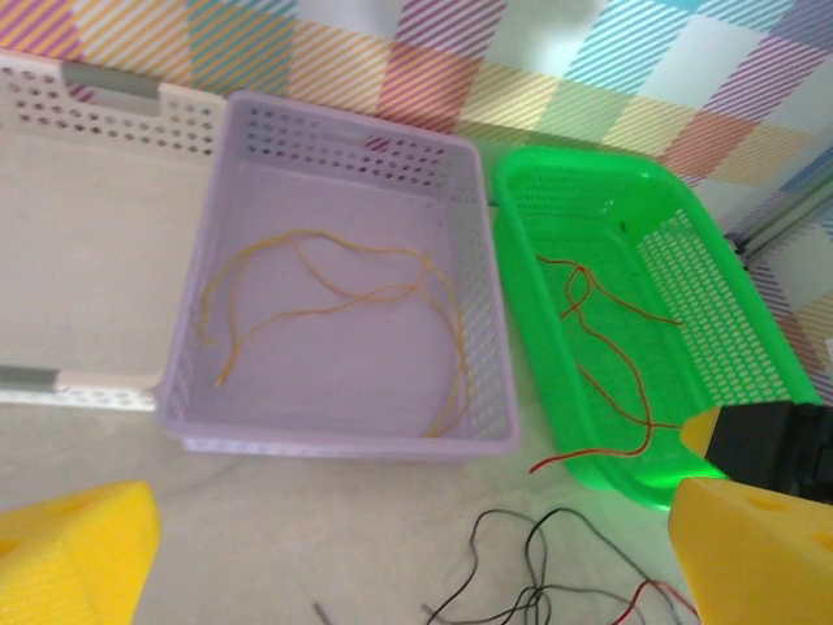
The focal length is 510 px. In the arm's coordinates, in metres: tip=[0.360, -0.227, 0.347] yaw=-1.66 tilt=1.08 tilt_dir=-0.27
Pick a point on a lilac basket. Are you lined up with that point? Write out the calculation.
Lilac basket: pixel (352, 383)
Where the gripper would land if it went straight down: (265, 620)
Error right in the picture ~ 0.048 m
Error up in the picture ~ 0.181 m
Picture right, in the arm's axes = (cos(yaw), sin(yaw)) = (cos(-1.66), sin(-1.66)) = (-0.089, -0.996)
Picture up, in the arm's axes = (-sin(yaw), cos(yaw)) = (0.996, -0.089)
Move = error right * picture right + error up * picture up = 0.048 * (-0.089, -0.996) + 0.181 * (0.996, -0.089) = (0.176, -0.064) m
New position = tip + move = (0.360, -0.227) + (0.176, -0.064) = (0.536, -0.291) m
Length of the move = sqrt(0.176**2 + (-0.064)**2) = 0.187 m
Lined up (within 0.02 m)? 0.187 >= 0.02, so no
